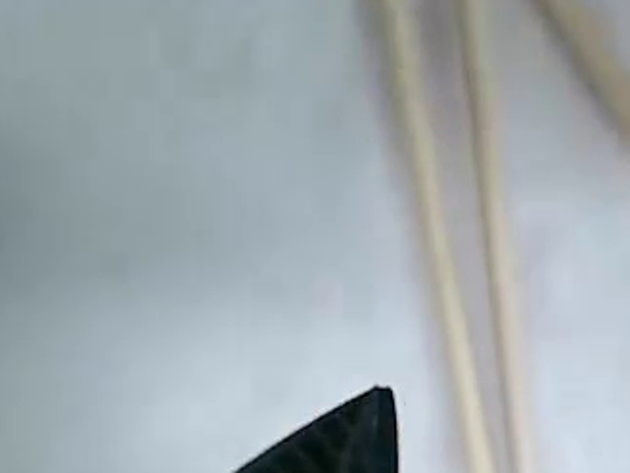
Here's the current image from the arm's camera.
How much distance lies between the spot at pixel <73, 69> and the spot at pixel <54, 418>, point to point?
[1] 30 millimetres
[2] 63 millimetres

2

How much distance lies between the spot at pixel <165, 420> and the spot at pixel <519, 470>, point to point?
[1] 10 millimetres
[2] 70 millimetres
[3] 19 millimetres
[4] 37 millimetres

2

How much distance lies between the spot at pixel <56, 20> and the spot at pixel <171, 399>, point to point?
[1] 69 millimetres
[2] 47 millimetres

1

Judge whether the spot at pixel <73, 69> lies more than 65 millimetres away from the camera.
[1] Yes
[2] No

1

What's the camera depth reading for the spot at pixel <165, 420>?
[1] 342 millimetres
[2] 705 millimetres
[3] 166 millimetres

3

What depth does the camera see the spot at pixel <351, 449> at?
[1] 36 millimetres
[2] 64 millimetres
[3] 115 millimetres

3

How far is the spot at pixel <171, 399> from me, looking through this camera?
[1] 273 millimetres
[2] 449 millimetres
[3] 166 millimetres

3

